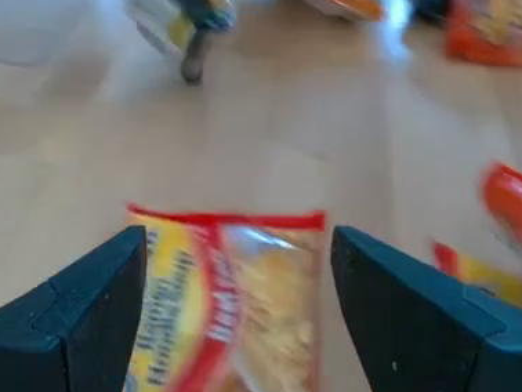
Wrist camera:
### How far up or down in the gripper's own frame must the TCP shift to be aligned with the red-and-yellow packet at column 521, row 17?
45 mm up

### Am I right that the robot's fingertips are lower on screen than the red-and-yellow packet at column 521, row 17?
yes

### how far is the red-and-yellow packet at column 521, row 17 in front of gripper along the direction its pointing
315 mm

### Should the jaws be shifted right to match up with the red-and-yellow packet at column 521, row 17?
yes

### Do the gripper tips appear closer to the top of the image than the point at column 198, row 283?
yes

